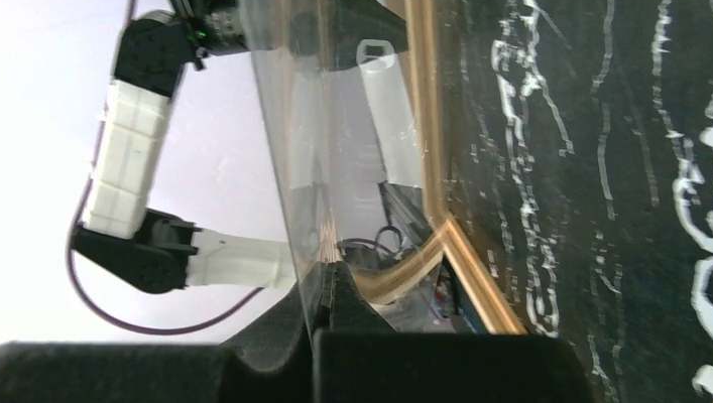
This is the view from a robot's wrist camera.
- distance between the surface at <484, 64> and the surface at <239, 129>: 66.2 centimeters
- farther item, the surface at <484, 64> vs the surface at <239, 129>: the surface at <239, 129>
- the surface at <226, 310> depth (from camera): 96.3 centimeters
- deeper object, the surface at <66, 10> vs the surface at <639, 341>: the surface at <66, 10>
